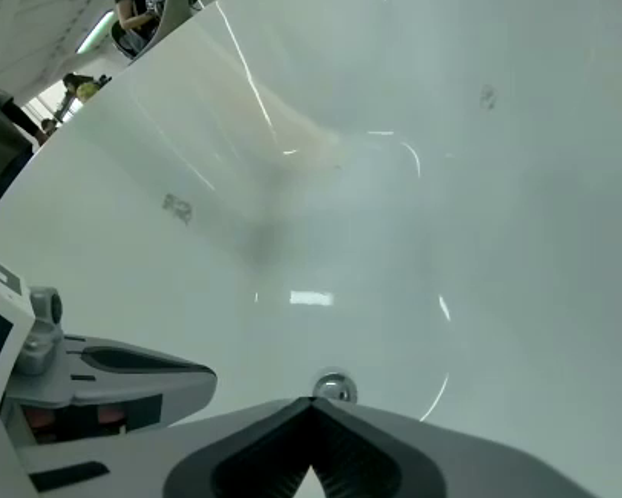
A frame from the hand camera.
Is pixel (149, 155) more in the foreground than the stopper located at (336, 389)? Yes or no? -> no
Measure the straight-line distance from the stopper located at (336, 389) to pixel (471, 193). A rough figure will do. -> 381 millimeters
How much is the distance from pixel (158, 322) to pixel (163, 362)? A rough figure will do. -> 202 millimeters
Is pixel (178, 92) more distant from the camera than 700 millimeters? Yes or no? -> no
